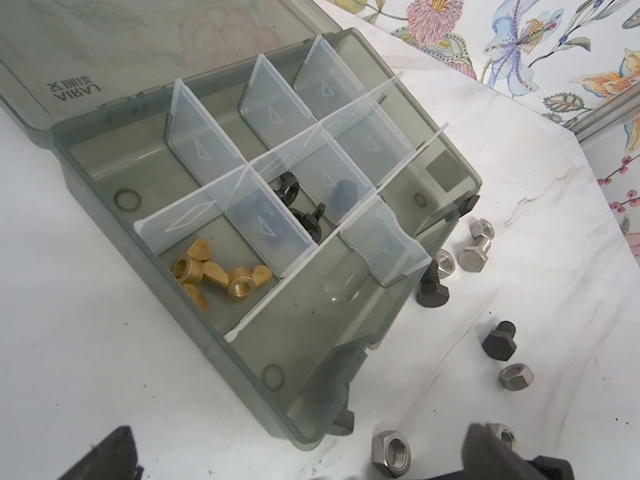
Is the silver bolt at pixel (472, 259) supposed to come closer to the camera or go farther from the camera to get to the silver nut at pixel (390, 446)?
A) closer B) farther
A
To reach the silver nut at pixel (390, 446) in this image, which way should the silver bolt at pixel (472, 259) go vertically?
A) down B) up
A
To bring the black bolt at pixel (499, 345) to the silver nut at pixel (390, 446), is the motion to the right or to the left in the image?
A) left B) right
A
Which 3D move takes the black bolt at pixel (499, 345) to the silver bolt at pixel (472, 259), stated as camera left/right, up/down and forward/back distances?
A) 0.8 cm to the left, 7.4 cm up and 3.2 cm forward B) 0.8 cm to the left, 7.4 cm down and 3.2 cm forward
A
